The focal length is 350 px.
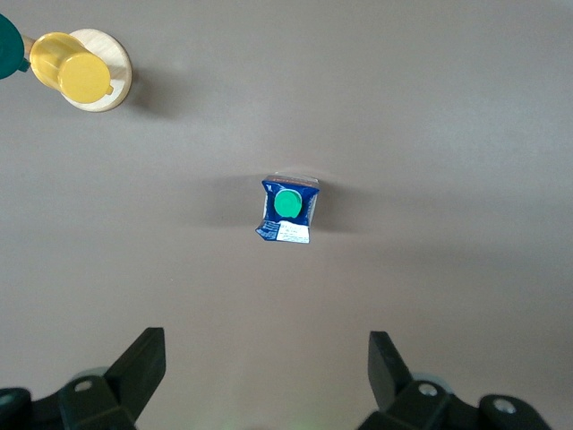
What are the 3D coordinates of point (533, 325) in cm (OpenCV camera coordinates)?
(44.6, 19.5, 62.9)

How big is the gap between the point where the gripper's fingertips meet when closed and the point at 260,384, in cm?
57.6

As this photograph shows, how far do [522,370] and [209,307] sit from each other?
0.599 metres

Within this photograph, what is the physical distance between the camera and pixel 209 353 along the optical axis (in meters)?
0.668

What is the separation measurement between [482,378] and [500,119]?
474 mm

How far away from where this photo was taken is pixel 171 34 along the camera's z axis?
0.572 m

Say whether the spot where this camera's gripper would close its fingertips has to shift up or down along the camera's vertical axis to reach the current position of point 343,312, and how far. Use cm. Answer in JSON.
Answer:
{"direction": "down", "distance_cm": 11.0}

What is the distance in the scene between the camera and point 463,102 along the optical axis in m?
0.570

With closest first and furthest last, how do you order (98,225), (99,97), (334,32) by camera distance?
(99,97)
(334,32)
(98,225)

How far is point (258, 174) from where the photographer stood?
1.989ft

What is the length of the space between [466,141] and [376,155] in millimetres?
151

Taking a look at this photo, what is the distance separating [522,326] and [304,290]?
40.4cm

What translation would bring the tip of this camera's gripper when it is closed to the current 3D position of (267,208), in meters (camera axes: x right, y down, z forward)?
(-0.016, -0.075, 0.254)

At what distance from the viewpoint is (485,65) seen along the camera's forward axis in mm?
559

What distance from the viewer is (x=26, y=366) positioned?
691 millimetres

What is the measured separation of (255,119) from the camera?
1.937ft

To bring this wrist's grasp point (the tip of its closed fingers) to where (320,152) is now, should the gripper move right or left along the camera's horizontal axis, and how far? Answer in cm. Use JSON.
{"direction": "right", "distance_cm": 6.3}

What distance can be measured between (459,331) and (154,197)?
2.001 ft

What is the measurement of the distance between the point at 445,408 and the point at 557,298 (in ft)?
2.251

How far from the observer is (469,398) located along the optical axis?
659 mm

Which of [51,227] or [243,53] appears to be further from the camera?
[51,227]

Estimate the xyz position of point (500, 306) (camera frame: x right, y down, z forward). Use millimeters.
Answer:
(385, 160, 626)

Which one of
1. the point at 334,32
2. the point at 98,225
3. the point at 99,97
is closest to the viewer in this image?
the point at 99,97

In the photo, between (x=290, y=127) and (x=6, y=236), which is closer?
(x=290, y=127)

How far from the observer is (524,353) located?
639 mm

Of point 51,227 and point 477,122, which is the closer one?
point 477,122

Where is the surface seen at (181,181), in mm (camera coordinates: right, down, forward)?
(-191, -66, 614)
